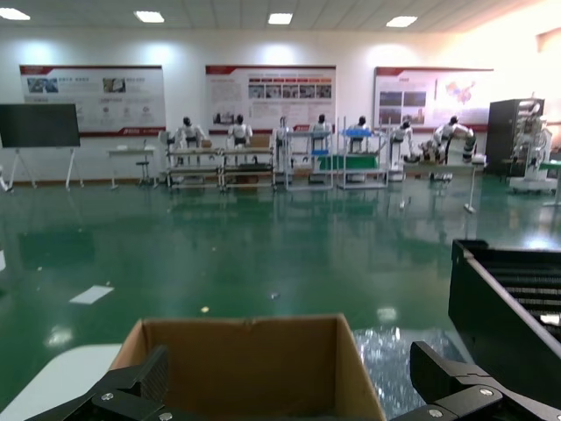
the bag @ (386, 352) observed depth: 0.6 meters
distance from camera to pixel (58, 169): 7.3 meters
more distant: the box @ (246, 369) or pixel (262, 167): pixel (262, 167)
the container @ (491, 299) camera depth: 0.5 meters
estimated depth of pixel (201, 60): 7.6 meters
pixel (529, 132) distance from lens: 6.3 meters
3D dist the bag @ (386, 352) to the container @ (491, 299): 0.2 meters
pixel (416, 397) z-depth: 0.5 meters
